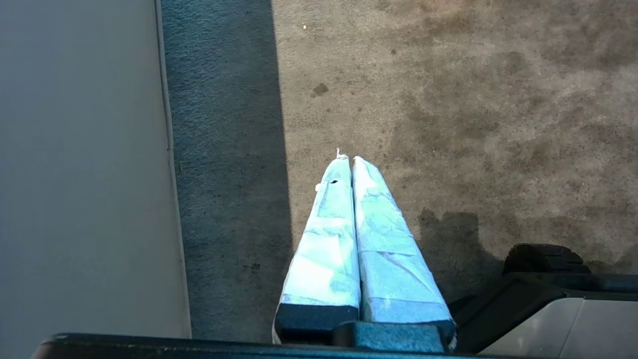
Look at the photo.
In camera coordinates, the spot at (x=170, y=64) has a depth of 559mm.
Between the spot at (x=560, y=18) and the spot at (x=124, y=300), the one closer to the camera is the spot at (x=124, y=300).
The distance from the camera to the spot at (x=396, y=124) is 553mm.
